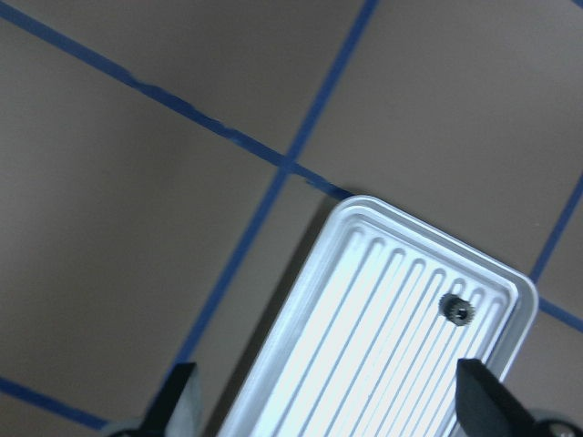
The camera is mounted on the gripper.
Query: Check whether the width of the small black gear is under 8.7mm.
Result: No.
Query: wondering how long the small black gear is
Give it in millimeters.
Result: 32mm.
